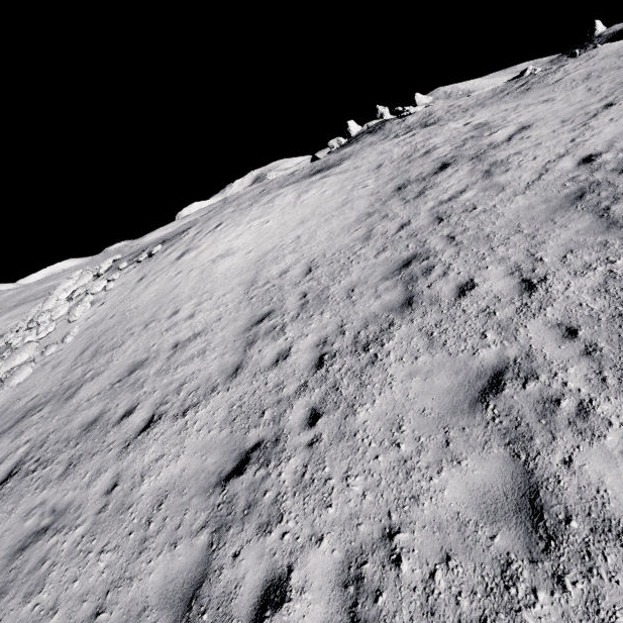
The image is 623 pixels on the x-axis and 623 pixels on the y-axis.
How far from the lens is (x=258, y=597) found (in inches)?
147

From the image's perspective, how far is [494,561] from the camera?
3.14 m

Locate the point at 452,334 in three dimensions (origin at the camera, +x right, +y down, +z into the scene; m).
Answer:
(2.48, 0.40, 5.67)

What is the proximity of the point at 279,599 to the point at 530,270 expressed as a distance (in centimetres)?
663

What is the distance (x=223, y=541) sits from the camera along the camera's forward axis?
4419 millimetres

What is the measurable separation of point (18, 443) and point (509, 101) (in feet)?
108

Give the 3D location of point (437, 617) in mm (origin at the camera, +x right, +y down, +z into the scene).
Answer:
(1171, 2837, 3006)

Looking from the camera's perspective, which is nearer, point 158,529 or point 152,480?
point 158,529

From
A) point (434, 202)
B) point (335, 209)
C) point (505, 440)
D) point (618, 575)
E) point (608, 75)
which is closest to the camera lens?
point (618, 575)

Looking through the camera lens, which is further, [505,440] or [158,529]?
[158,529]

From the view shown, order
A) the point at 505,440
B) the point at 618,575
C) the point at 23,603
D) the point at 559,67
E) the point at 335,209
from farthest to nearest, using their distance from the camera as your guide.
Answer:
the point at 559,67 → the point at 335,209 → the point at 23,603 → the point at 505,440 → the point at 618,575

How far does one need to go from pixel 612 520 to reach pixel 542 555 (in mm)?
730

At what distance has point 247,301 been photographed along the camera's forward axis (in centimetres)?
1004

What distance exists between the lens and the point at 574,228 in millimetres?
6685

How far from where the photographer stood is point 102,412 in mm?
8371

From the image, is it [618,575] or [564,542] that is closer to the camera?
[618,575]

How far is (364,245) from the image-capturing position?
996 centimetres

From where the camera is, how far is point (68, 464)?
725cm

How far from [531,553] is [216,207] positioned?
36.7 m

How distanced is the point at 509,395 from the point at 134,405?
26.3 feet

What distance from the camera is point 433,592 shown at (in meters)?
3.15

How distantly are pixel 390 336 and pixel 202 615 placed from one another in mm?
4862

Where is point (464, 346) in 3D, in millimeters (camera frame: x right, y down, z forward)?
(2539, 582, 5353)
